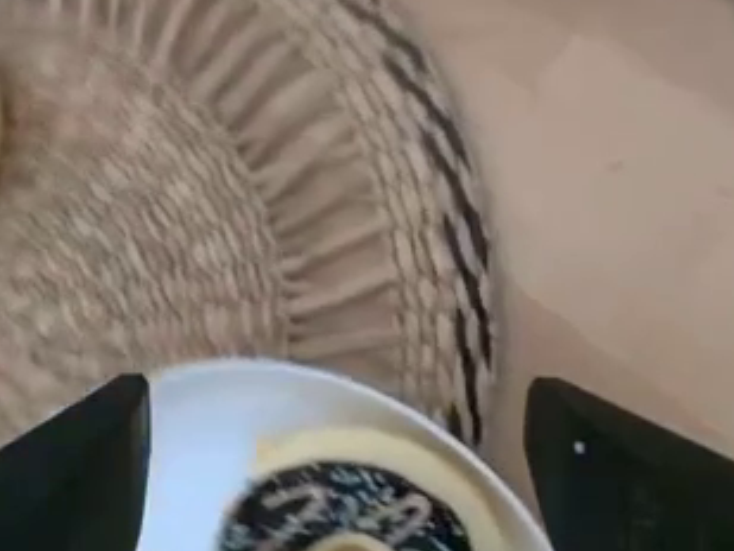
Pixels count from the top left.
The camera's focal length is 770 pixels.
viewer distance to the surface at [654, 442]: 9 centimetres
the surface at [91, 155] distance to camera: 27 centimetres
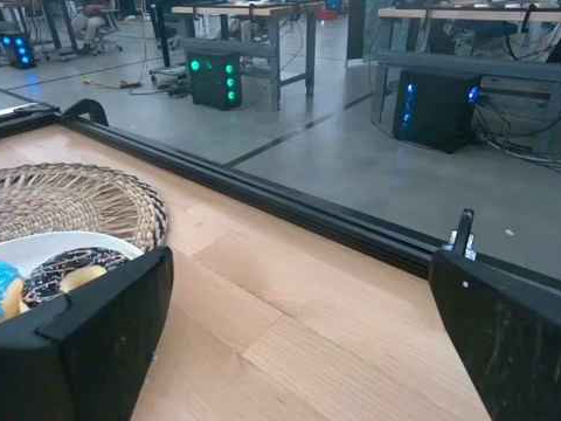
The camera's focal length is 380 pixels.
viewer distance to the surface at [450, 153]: 264 centimetres
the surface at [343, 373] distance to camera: 25 centimetres
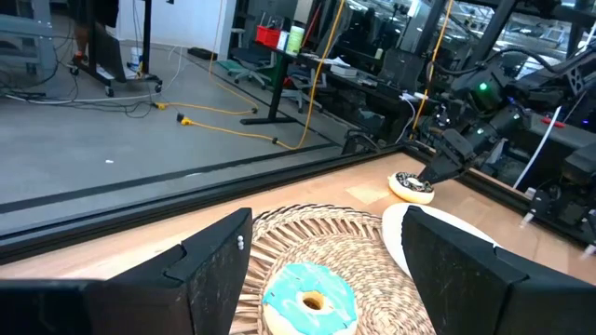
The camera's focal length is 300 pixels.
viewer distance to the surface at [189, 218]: 34 centimetres
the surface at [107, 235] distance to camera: 29 centimetres
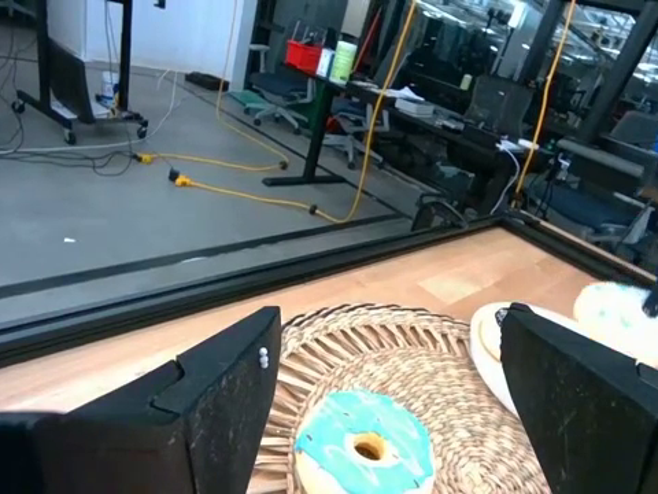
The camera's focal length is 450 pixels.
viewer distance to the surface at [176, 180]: 254 centimetres
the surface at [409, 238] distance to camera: 60 centimetres
